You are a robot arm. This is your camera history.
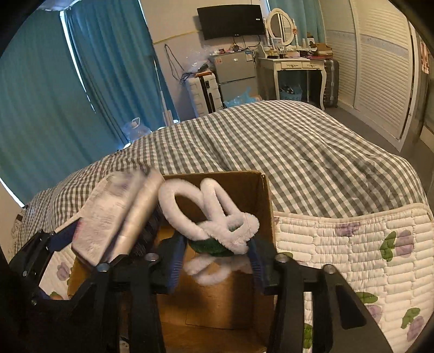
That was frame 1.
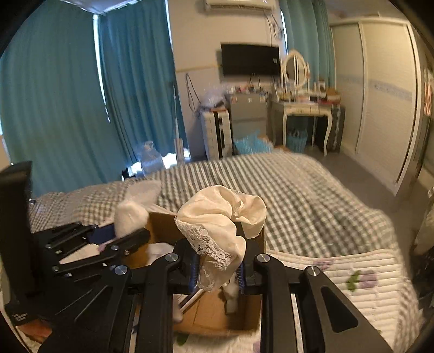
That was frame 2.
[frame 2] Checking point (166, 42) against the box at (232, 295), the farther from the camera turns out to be point (166, 42).
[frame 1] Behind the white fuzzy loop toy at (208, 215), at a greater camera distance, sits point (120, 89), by 142.0 centimetres.
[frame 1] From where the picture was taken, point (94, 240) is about 10.7 centimetres away.
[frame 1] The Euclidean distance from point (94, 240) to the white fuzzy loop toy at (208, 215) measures 10.1 centimetres.
